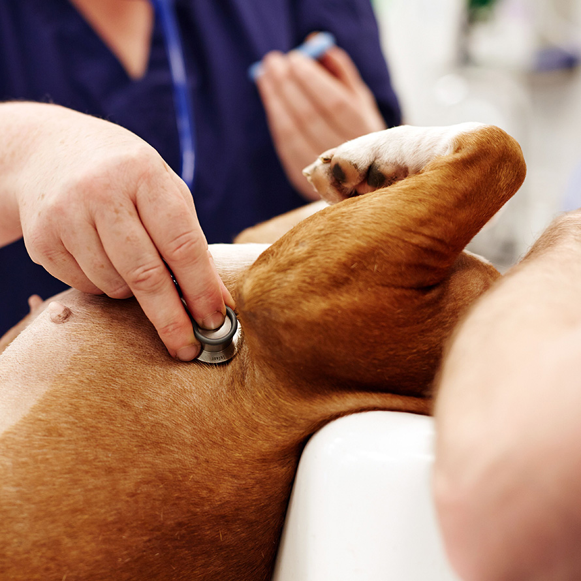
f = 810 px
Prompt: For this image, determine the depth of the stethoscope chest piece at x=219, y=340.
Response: 486 mm

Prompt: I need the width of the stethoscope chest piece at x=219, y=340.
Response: 33 mm

